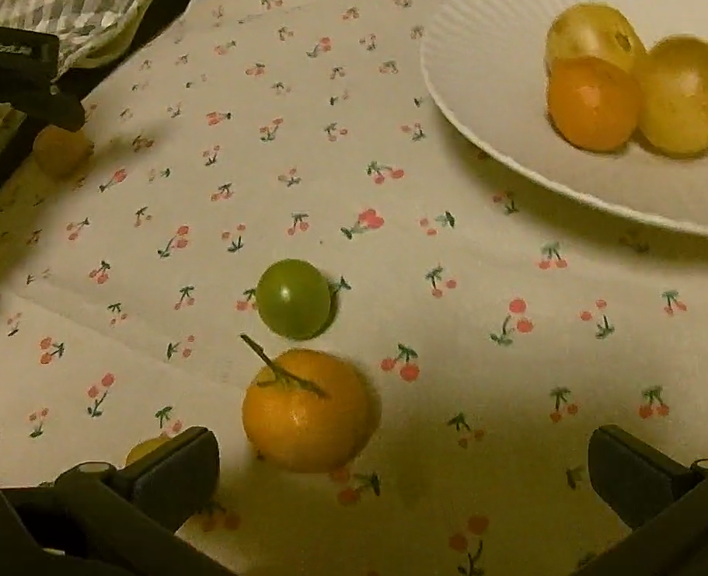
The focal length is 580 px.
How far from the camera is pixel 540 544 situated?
0.485ft

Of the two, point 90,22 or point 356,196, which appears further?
point 90,22

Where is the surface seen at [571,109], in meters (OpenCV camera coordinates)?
(0.079, -0.066, 0.196)

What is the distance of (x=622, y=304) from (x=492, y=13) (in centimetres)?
15.6

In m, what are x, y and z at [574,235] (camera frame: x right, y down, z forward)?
(0.084, -0.020, 0.209)

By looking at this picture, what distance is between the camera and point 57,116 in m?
0.246

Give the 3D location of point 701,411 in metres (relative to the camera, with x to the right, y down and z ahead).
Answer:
(0.110, 0.040, 0.158)

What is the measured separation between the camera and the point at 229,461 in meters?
0.185

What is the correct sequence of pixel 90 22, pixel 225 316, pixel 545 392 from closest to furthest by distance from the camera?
pixel 545 392 < pixel 225 316 < pixel 90 22

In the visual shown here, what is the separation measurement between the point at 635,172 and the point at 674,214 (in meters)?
0.040

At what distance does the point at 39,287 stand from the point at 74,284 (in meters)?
0.024

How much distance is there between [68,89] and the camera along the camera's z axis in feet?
1.189

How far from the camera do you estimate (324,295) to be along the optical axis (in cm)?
20.2

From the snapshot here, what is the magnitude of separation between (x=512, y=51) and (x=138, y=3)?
276 millimetres

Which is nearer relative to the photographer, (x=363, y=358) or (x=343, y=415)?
(x=343, y=415)

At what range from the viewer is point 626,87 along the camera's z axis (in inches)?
7.45

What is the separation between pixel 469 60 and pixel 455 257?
0.089 meters

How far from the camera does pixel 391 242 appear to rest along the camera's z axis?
226 mm

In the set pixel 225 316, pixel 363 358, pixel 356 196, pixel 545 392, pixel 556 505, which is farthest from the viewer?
pixel 356 196

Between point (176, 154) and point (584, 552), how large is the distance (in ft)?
0.865

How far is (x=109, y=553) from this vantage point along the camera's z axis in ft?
0.218

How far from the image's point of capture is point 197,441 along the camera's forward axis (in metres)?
0.114

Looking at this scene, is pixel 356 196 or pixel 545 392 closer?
pixel 545 392
